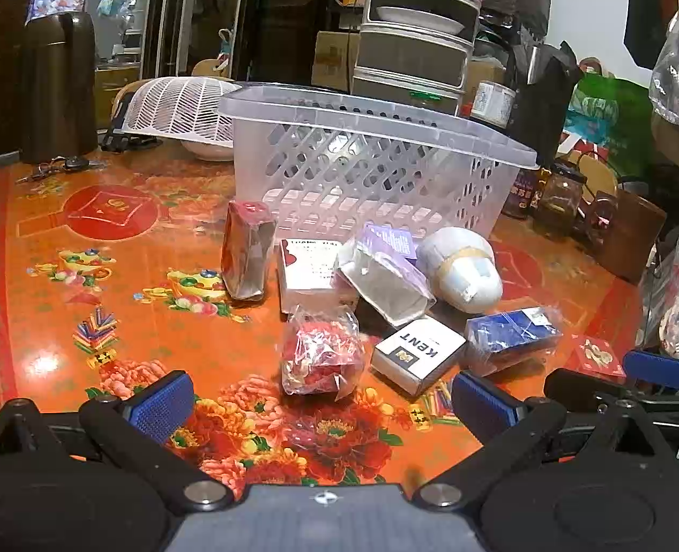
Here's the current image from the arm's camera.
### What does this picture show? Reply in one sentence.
A robot gripper faces a cluttered orange floral-patterned table holding a group of small boxes and wrapped items in front of a clear plastic basket.

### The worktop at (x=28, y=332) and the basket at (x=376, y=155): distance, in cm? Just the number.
29.2

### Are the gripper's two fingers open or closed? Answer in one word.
Open

